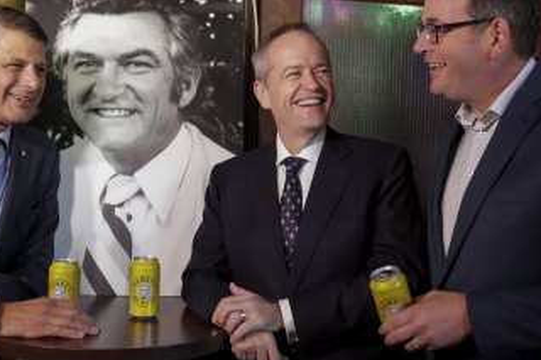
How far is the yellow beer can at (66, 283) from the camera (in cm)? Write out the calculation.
Endpoints: (64, 259), (64, 300)
Real size ≈ 11.9 cm
Size in pixels = 300 - 259 = 41 px
Focal length ≈ 620 px
Depth = focal length × real size / size in pixels = 620 × 11.9 / 41 = 180.0 cm
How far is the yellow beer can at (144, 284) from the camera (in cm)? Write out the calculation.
Endpoints: (145, 256), (143, 320)
Real size ≈ 18.4 cm
Size in pixels = √((145 - 143)² + (320 - 256)²) = 64 px
Depth = focal length × real size / size in pixels = 620 × 18.4 / 64 = 178.2 cm
